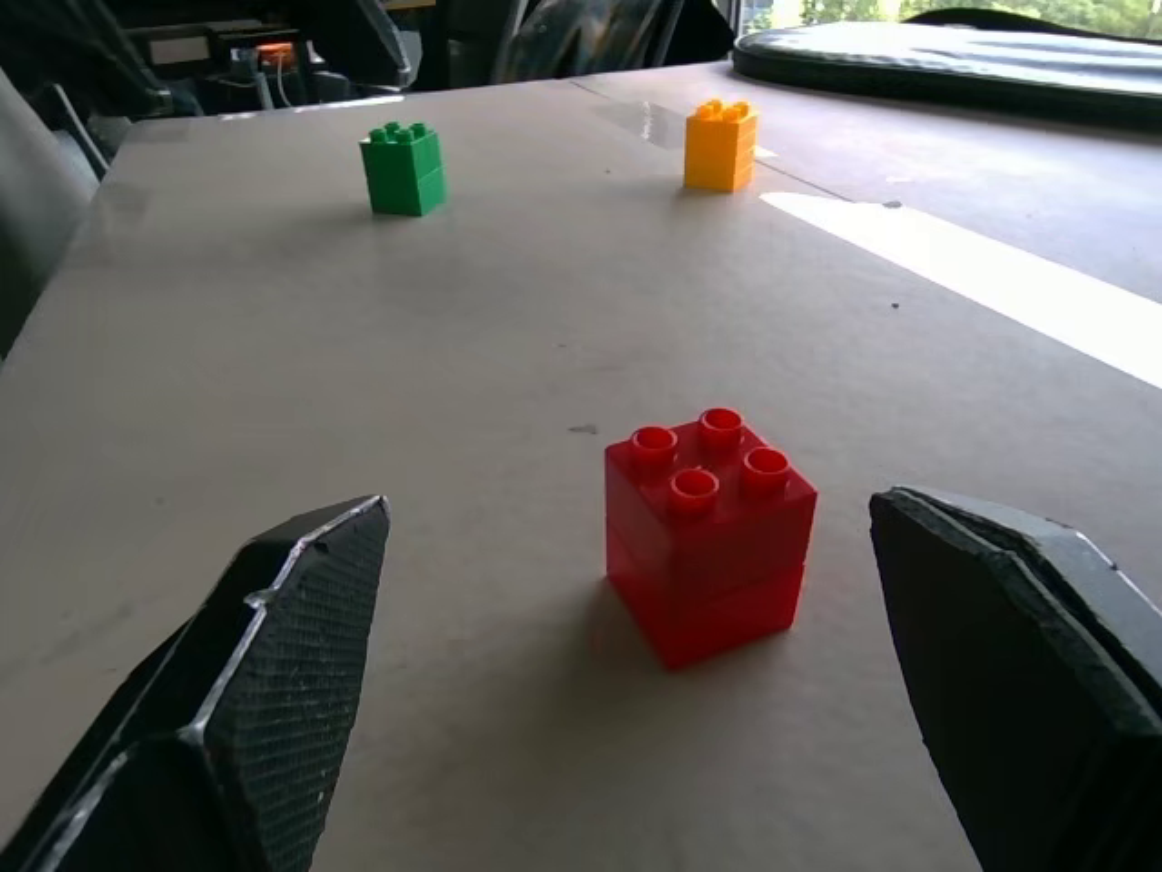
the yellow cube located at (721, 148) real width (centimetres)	3.8
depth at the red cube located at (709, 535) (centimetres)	12.6
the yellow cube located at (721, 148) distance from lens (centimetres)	37.5
